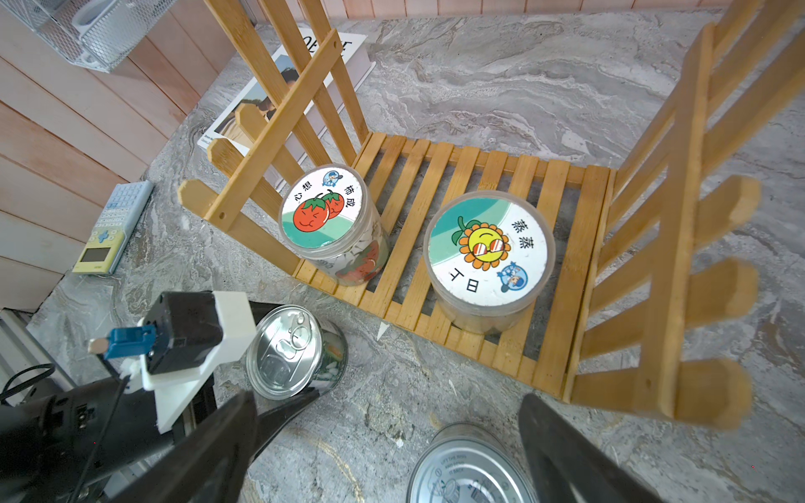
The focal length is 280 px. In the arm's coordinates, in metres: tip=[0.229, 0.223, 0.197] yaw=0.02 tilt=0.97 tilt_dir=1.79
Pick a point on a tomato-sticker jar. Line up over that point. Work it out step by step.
Tomato-sticker jar: at (331, 229)
Spot straight below the gripper: (444, 406)
Gap right in the image ≈ -0.070 m
Gap up in the image ≈ 0.118 m
Image right, in the arm's axes = (cos(yaw), sin(yaw)) = (cos(0.02), sin(0.02)) = (1.000, 0.020)
Image up, in the arm's axes = (-sin(yaw), cos(yaw)) = (-0.020, 1.000)
Move = gap right × image right + gap up × image up = -0.070 × (1.000, 0.020) + 0.118 × (-0.020, 1.000) = (-0.072, 0.117) m
Goal = tip + move = (0.229, 0.223) + (-0.072, 0.117) = (0.157, 0.340) m
Length of the move = √((-0.072)² + 0.117²) = 0.137 m
Lined up already (within 0.02 m)? 0.137 ≥ 0.02, so no
